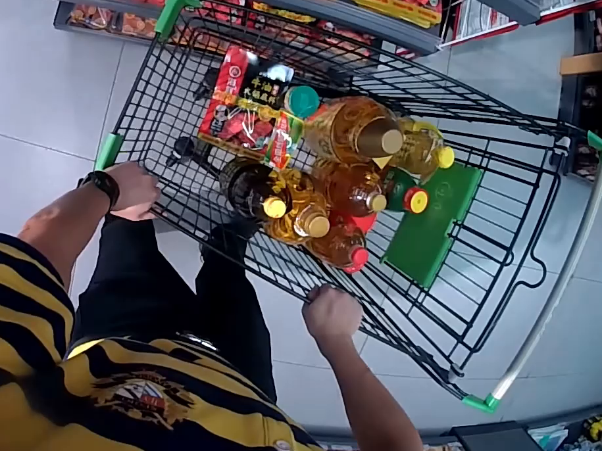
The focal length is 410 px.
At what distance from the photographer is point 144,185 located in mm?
581

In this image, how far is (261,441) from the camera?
236 mm

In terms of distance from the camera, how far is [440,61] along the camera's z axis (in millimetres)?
1358

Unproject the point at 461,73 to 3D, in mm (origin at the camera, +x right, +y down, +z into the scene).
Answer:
(660, -543, 1426)

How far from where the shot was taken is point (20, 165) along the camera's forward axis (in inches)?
46.59

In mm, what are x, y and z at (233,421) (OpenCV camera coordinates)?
(-36, 131, 246)

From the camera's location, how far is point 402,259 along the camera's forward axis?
870mm

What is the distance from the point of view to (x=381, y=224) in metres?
0.938

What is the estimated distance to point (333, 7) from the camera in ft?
2.113

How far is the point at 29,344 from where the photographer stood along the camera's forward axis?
0.192m

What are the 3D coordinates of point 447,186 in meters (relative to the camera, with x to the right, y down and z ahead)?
(0.316, -0.069, 0.821)

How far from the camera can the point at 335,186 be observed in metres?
0.865
